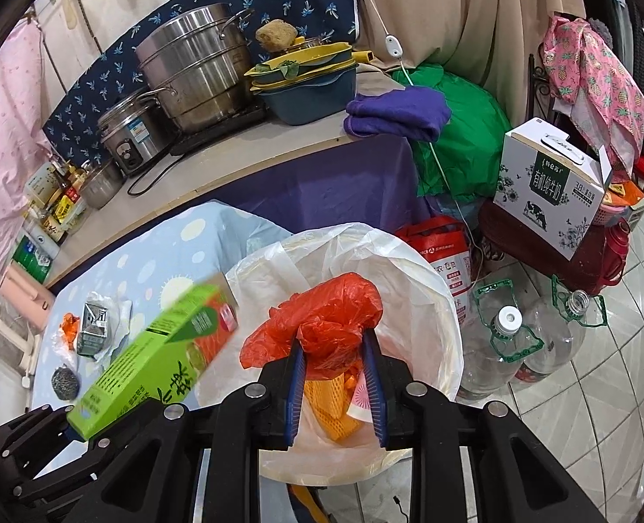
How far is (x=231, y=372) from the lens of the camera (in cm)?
25.9

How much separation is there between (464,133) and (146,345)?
0.671 metres

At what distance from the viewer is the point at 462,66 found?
0.672 meters

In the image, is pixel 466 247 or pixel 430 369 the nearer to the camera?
pixel 430 369

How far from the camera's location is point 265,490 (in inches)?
8.90

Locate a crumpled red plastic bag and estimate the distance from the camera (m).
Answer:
(328, 320), 0.109 m

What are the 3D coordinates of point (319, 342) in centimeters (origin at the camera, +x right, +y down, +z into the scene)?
(-0.1, 3.2, 10.2)

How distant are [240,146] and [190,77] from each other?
0.228 m

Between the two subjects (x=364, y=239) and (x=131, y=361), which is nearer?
(x=131, y=361)

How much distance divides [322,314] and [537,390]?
101.8 cm

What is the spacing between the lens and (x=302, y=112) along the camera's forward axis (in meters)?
0.483

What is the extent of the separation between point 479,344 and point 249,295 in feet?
1.944

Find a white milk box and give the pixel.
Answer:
[551,188]

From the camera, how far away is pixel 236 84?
1.772 feet

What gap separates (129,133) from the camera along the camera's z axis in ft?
1.973

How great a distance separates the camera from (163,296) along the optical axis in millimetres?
351

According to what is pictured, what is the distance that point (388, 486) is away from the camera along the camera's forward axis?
62.4 cm

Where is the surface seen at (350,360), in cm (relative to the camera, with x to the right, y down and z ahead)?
(1.1, 4.1, 10.6)

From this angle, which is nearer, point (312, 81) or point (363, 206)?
point (312, 81)
